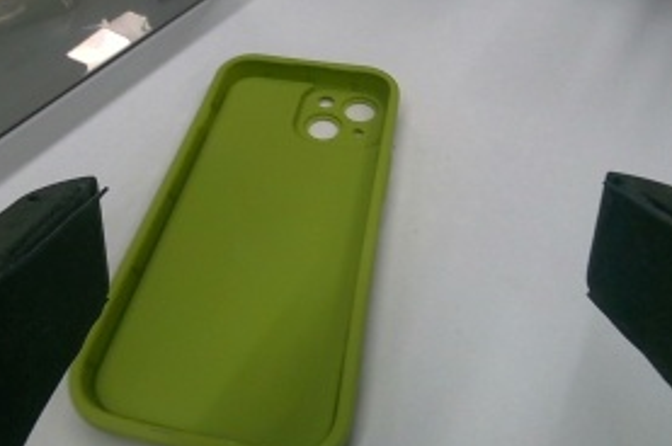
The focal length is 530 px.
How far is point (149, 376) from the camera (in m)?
0.148
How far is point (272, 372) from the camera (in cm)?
14.9
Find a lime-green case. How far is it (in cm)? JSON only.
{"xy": [214, 372], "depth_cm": 14.9}
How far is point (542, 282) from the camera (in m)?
0.167
